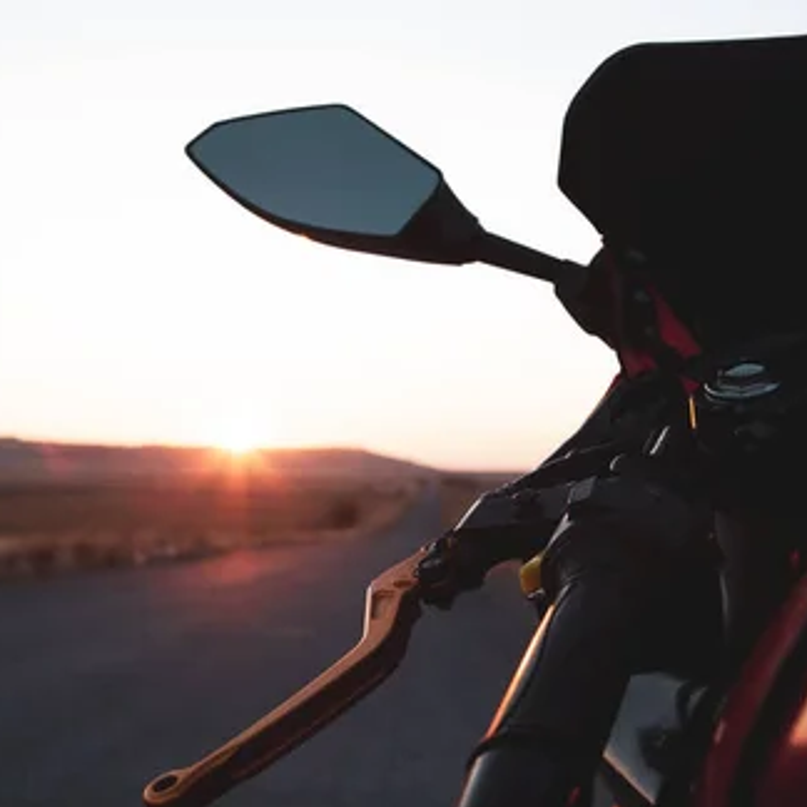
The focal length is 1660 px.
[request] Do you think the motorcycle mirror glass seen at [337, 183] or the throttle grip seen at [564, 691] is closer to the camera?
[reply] That's the throttle grip.
